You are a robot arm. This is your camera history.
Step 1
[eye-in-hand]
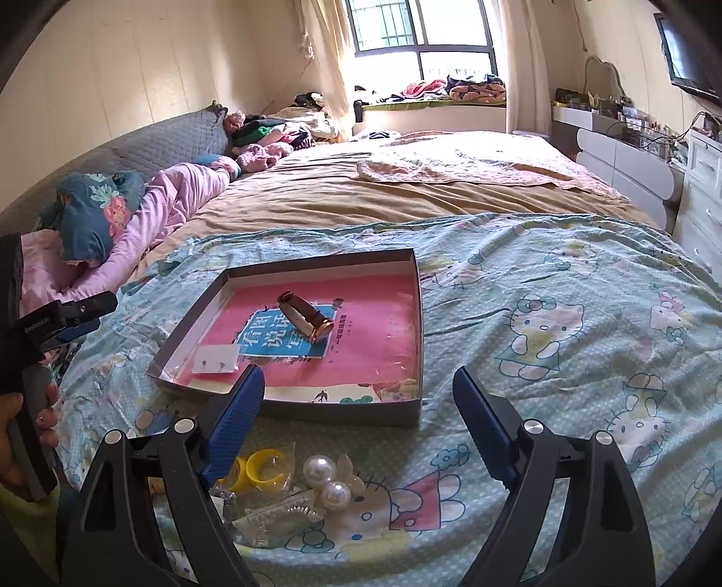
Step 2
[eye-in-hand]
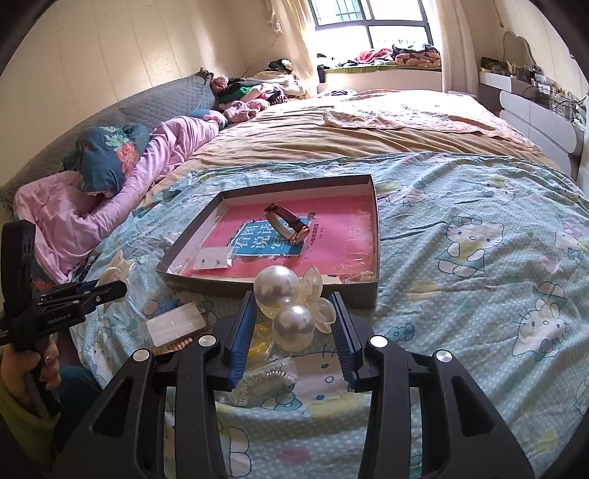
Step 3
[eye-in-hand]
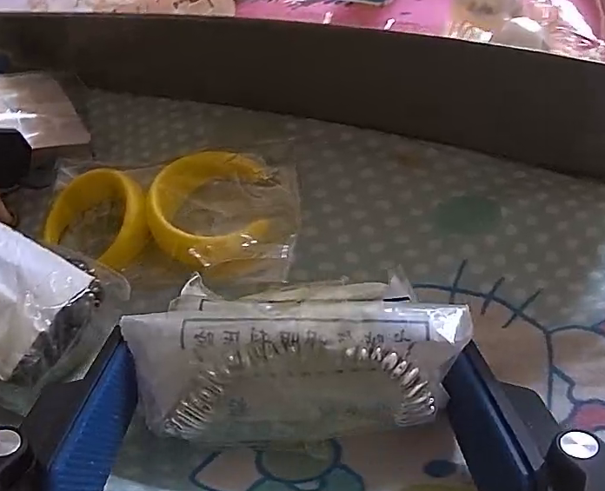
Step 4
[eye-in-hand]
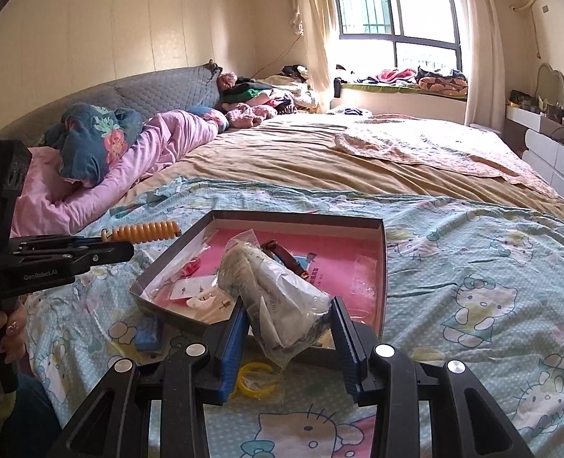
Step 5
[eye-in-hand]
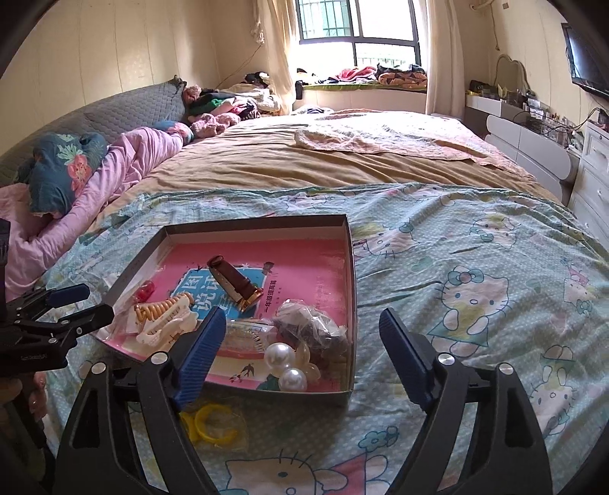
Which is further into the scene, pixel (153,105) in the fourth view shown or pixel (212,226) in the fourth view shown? The farther one is pixel (153,105) in the fourth view shown.
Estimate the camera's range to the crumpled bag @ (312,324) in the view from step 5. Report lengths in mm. That's 178 mm.
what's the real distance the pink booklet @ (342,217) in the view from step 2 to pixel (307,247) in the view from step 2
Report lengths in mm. 76 mm or so.
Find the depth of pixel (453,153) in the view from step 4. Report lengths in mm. The camera is 692 mm from pixel (453,153) in the view from step 4.
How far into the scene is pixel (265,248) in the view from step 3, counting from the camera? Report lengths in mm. The depth is 143 mm.
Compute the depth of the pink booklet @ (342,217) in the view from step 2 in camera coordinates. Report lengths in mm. Looks like 336 mm.
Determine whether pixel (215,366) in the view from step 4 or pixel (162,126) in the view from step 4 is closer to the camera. That would be pixel (215,366) in the view from step 4.
